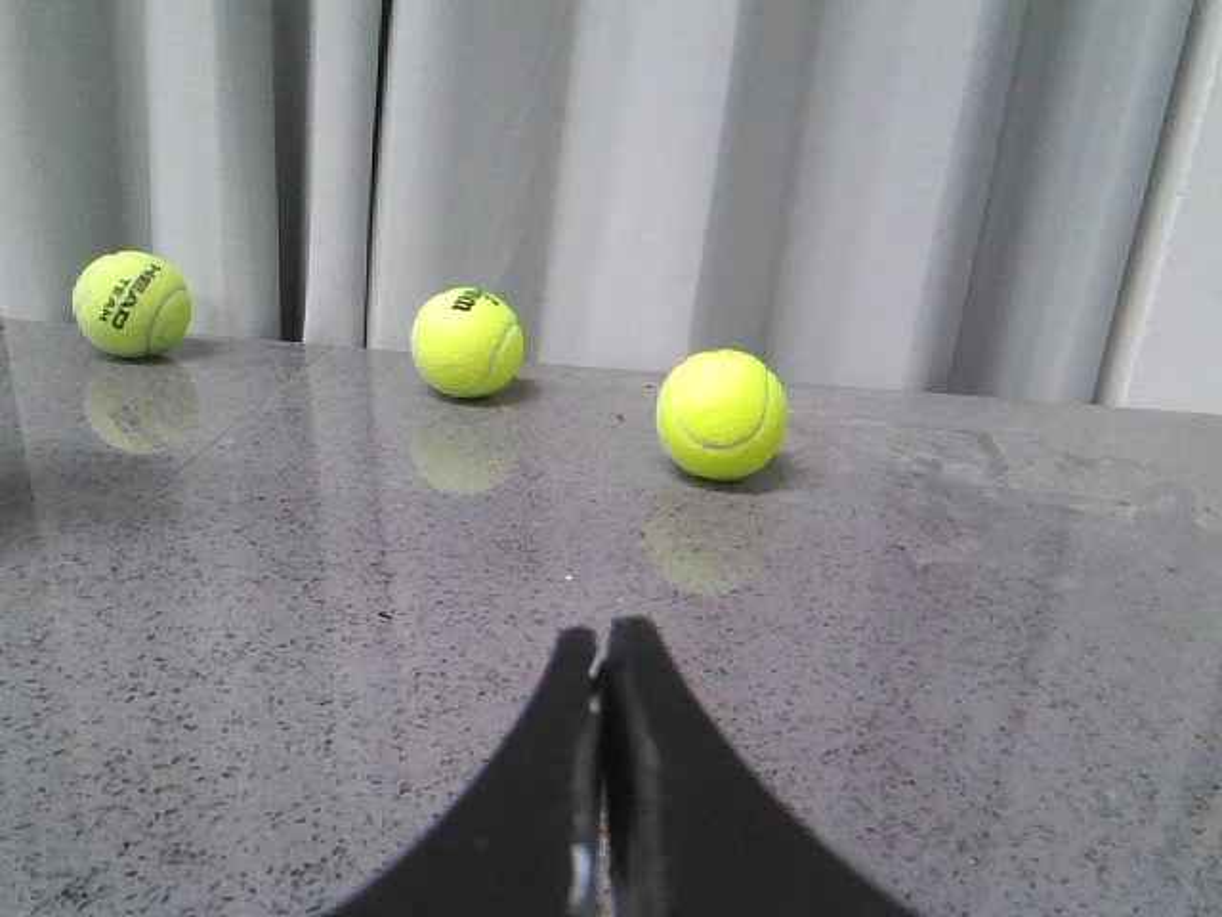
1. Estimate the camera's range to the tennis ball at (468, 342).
545 mm
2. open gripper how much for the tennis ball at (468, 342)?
67 mm
